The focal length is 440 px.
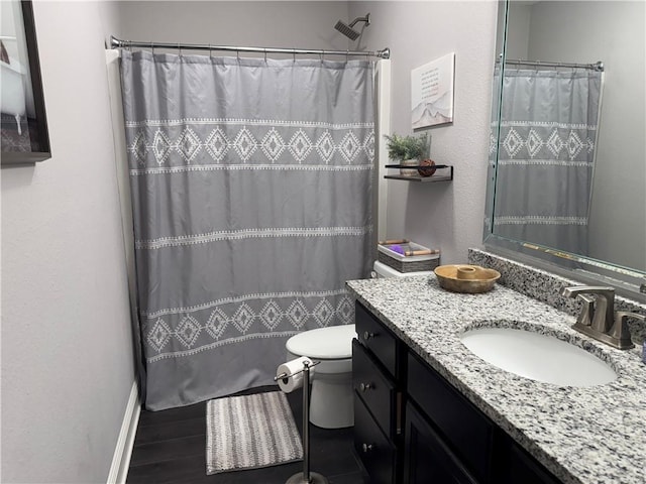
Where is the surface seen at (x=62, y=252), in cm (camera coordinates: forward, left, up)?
(123, 73, -3)

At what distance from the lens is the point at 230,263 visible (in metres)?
2.42

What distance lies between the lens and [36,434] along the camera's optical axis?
974mm

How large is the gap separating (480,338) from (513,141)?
0.73 m

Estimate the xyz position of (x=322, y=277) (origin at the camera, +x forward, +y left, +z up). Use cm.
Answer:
(257, 0, -21)

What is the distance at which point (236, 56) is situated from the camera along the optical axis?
2512 millimetres

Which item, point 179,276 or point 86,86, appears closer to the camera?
point 86,86

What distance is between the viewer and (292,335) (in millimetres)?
2578

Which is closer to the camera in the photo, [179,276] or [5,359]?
[5,359]

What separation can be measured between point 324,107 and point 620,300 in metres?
1.73

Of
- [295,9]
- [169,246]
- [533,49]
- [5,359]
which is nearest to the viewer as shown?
[5,359]

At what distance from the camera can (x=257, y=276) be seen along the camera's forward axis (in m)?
2.48

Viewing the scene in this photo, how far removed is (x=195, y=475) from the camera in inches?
72.9

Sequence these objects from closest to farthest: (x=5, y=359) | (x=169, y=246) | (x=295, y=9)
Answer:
(x=5, y=359) < (x=169, y=246) < (x=295, y=9)

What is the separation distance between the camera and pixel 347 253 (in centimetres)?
257

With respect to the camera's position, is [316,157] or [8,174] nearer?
[8,174]

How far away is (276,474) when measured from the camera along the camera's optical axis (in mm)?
1858

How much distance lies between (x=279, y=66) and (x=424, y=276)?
137 centimetres

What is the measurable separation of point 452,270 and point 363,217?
0.96 metres

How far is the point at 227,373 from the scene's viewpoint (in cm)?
251

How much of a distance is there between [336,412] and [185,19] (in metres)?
2.43

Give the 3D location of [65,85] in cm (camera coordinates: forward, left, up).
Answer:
(136, 80, 49)

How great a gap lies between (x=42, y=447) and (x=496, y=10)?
6.21 feet
